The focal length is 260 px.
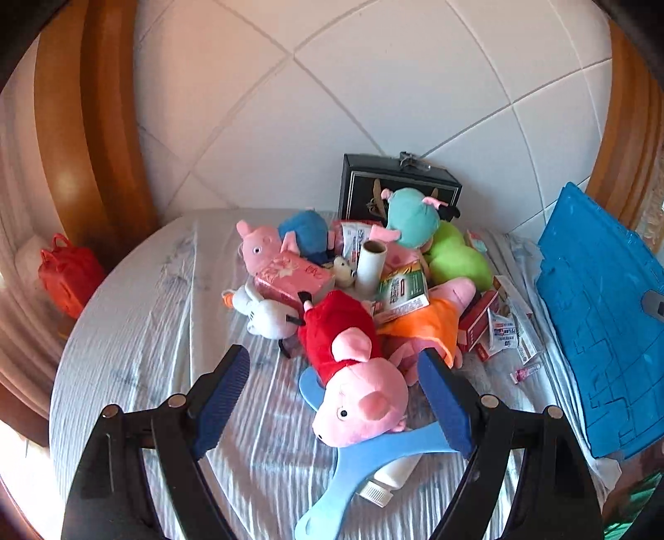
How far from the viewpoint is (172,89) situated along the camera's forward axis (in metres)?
0.484

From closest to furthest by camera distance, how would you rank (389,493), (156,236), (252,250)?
(389,493) < (252,250) < (156,236)

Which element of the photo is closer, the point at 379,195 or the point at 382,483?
the point at 382,483

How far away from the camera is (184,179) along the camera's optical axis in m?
0.688

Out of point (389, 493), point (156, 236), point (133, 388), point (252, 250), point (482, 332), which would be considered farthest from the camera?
point (156, 236)

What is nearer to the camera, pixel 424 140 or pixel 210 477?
pixel 210 477

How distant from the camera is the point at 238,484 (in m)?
0.233

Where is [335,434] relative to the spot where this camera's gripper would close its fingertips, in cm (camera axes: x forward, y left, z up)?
(12.3, -0.6, -14.5)

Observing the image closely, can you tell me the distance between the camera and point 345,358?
0.949 ft

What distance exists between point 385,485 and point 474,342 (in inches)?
10.85

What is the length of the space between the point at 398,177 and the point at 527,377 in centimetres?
52.3

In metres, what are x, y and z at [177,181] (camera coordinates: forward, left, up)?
(0.693, 0.500, 0.313)

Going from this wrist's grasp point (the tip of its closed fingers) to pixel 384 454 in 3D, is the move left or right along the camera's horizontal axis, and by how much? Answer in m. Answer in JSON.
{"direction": "right", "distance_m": 0.064}

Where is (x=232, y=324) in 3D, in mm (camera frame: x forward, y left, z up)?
(432, 175, -85)

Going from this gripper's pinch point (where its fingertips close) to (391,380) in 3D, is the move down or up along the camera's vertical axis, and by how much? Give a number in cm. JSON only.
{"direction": "down", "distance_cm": 8.5}

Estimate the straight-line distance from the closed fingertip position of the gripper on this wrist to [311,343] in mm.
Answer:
208

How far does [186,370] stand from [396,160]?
2.251 ft

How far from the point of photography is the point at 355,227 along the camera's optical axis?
54.1cm

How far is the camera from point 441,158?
0.629 m

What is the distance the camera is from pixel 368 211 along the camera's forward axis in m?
0.621

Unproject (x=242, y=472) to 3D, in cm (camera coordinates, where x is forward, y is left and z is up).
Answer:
(24.7, 11.4, -25.4)

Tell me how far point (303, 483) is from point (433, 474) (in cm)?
17.8

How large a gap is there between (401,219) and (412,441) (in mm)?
371

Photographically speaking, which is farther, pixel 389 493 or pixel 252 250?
pixel 252 250

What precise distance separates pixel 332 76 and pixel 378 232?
0.428 meters

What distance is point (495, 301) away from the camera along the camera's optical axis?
0.428 meters

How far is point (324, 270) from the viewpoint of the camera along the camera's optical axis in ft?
1.616
